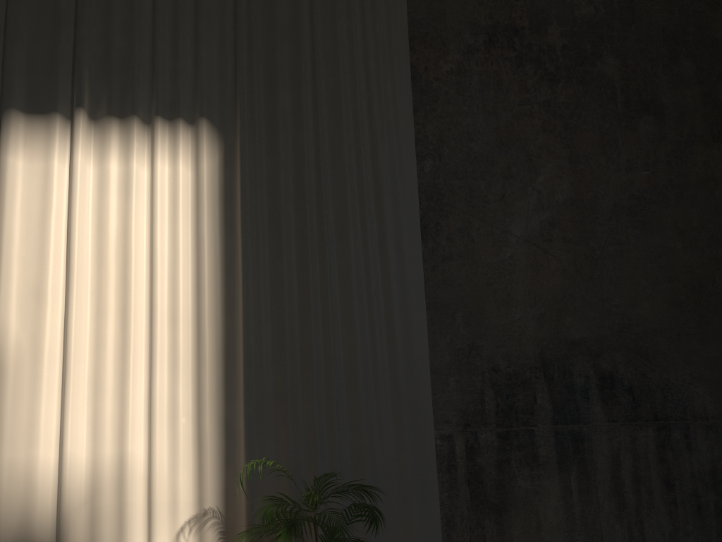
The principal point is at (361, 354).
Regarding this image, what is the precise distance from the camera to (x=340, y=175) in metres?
5.61

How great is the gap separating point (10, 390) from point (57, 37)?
3107mm

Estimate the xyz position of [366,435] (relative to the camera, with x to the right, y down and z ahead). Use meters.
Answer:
(0.04, 0.68, 5.23)

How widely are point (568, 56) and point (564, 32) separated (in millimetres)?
285

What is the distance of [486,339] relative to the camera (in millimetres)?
5719

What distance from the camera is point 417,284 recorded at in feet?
18.2

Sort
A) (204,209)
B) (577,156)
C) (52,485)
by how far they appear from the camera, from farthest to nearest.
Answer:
(577,156), (204,209), (52,485)

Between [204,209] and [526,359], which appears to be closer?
[204,209]

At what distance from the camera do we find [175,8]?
5.65 m

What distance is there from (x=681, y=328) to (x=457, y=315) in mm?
2253

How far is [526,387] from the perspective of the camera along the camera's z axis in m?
5.69

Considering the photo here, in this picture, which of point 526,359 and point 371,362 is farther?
point 526,359

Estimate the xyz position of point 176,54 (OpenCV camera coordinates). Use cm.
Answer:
(-166, -269, 556)

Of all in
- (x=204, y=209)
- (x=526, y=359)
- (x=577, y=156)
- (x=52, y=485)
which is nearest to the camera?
(x=52, y=485)

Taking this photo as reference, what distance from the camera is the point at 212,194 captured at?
5.41 metres

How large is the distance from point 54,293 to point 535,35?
5.28m

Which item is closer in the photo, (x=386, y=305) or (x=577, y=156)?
(x=386, y=305)

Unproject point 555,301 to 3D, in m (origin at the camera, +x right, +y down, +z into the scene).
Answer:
(1.85, -0.50, 5.89)

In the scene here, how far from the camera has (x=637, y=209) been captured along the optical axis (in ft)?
20.3

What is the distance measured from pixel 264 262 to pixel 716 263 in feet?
14.7

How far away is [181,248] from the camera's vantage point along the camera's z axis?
5.26 metres

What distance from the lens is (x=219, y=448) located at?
5052 millimetres

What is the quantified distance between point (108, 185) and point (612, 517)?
17.4ft
